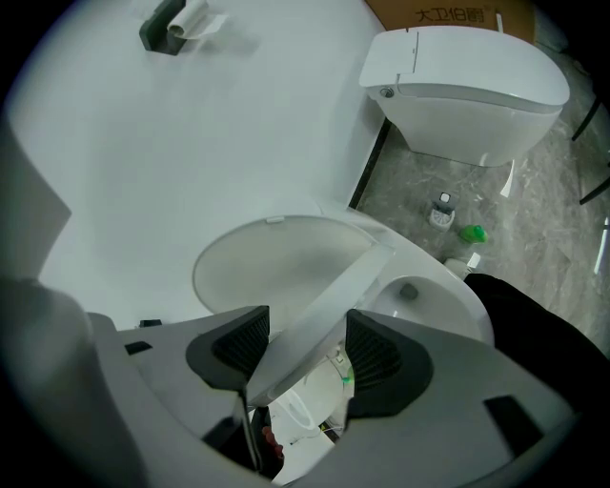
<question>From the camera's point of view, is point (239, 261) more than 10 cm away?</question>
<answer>Yes.</answer>
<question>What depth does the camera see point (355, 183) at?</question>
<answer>About 75.0 cm.</answer>
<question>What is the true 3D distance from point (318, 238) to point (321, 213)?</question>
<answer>About 5.0 cm.</answer>
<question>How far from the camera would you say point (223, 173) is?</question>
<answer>About 38.3 cm.</answer>
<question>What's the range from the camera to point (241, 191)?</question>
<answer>About 44.4 cm.</answer>
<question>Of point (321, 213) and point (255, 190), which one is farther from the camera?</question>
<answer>Point (255, 190).</answer>
